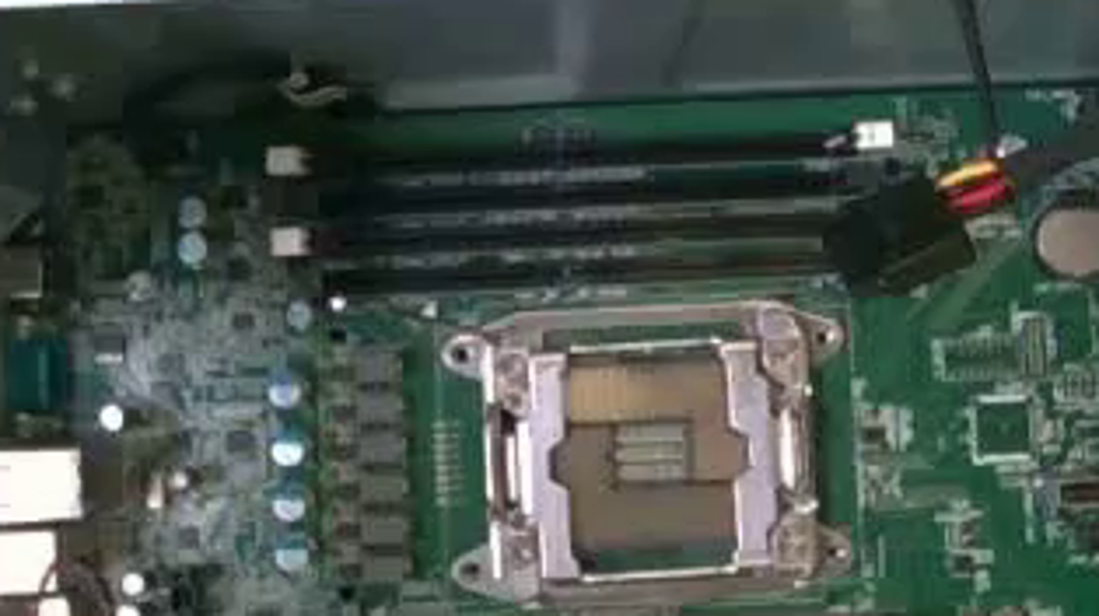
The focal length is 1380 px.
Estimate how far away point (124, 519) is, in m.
0.36
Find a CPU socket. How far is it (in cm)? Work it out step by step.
Position in the image: (652, 481)
Edge pixels: (488, 462), (813, 451)
Size in the image = √((813 - 488)² + (462 - 451)²) = 325 px
Real size ≈ 8.4 cm
Depth = focal length × real size / size in the image = 1380 × 8.4 / 325 = 35.7 cm
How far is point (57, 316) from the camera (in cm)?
35.7
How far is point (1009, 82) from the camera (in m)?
0.36
